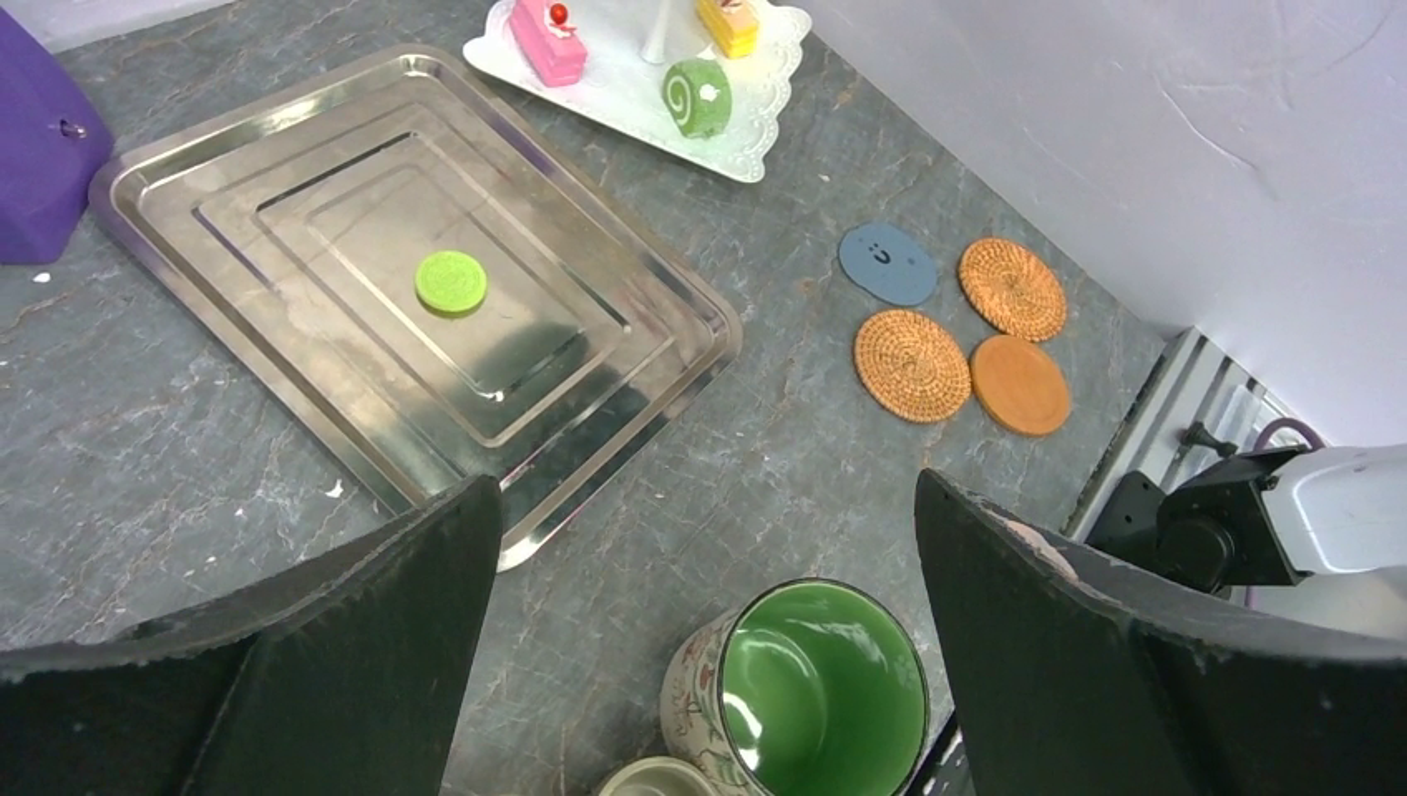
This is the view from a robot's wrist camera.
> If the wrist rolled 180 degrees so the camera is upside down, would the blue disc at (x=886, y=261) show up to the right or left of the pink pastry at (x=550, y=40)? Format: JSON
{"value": "left"}
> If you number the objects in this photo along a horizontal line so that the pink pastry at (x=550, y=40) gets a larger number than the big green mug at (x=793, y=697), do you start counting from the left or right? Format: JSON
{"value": "right"}
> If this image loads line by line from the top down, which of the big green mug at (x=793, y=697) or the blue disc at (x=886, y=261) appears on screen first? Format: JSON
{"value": "the blue disc"}
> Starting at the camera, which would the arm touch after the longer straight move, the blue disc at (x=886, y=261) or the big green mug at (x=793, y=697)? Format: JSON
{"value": "the blue disc"}
